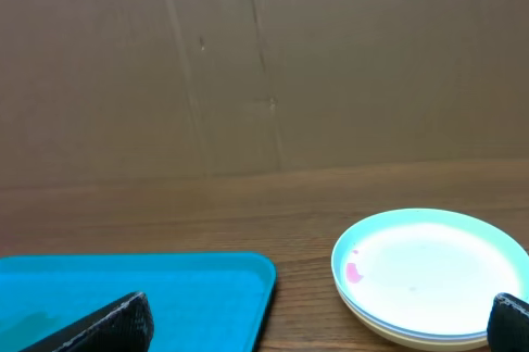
**Question:** Give me the side offset to the tray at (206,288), measured from the fingertips. [metres]
**Answer:** left: 0.122 meters

**Question:** camera to the tray distance pls
[metres]
**Answer:** about 0.380 meters

